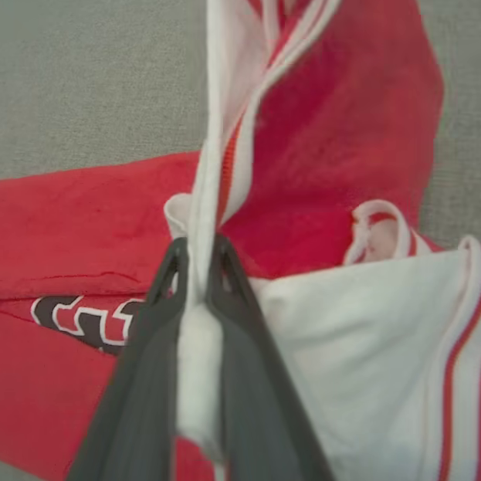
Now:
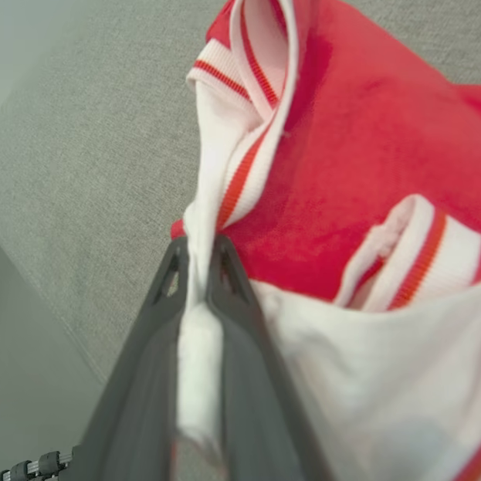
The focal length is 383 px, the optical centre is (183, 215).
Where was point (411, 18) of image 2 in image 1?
[19, 121]
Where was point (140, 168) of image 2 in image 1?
out of view
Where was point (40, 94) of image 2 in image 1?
out of view
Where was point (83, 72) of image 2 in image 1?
out of view
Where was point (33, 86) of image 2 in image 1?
out of view
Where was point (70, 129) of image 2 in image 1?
out of view
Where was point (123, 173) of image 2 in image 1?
out of view
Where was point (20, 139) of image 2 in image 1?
out of view
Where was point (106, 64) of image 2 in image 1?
out of view
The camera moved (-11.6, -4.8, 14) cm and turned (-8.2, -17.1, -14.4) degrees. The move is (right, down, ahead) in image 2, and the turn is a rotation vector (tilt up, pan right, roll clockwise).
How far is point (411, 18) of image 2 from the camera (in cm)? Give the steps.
Same point in image 1: (19, 121)
Lens distortion: too large to triangulate
Depth: about 17.3 cm
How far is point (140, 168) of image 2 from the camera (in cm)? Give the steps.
Same point in image 1: out of view, so can't triangulate
Depth: about 23.8 cm
